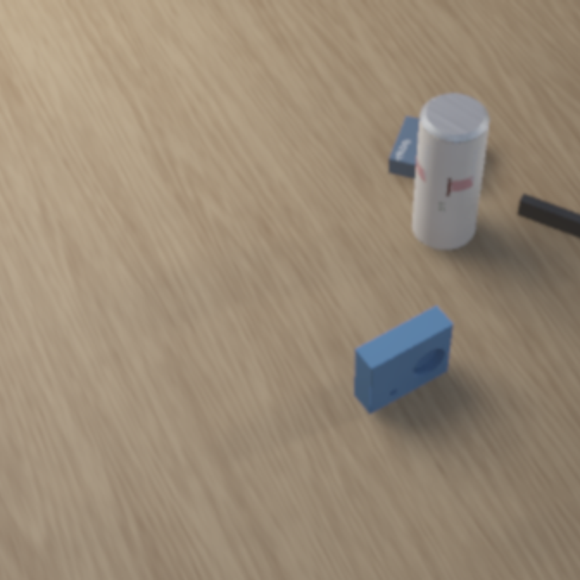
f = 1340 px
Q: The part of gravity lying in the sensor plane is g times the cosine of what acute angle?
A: 51 degrees
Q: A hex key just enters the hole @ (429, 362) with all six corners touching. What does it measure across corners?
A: 3.0 cm
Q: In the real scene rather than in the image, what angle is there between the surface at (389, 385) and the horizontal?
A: 89 degrees
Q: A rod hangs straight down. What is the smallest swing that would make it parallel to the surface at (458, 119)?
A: 90 degrees
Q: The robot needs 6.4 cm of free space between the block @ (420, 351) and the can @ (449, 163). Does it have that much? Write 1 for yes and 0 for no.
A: 1
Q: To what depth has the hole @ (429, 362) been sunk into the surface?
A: 0.9 cm
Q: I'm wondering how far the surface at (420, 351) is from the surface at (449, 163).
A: 15.1 cm
